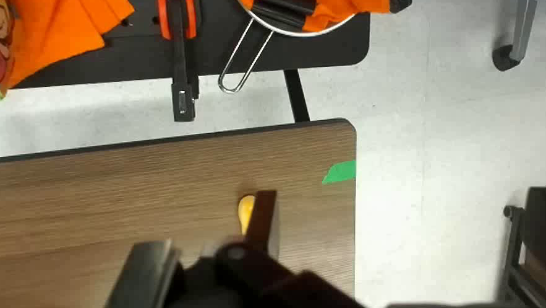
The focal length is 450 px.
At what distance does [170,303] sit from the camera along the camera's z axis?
0.340 feet

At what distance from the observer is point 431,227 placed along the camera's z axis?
4.938 feet

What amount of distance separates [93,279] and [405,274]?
127.7 centimetres

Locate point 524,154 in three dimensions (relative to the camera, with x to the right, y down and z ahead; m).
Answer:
(0.839, 0.002, 1.436)

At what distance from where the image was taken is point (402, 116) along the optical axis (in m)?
1.315

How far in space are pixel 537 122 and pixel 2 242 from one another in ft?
4.771

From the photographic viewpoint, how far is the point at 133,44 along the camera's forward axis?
424 millimetres

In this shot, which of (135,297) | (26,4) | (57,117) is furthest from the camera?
(57,117)

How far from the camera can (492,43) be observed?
4.133ft

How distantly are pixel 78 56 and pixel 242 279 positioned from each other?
14.79 inches

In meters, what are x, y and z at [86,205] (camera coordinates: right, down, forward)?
(-0.191, 0.053, 0.496)

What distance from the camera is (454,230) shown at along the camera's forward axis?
60.17 inches

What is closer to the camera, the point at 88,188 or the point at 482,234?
the point at 88,188

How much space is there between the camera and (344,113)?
1287mm

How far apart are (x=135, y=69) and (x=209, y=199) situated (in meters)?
0.160

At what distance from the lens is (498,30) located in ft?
4.088

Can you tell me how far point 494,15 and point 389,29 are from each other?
31.6 centimetres

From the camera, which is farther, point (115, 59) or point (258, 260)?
point (115, 59)

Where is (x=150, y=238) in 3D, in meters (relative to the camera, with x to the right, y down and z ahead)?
(-0.135, 0.094, 0.523)

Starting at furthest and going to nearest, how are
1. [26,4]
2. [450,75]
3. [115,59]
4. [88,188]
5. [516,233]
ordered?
[516,233] → [450,75] → [88,188] → [115,59] → [26,4]

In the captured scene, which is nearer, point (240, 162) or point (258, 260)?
point (258, 260)

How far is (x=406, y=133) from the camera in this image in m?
1.340

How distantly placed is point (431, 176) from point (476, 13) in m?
0.513
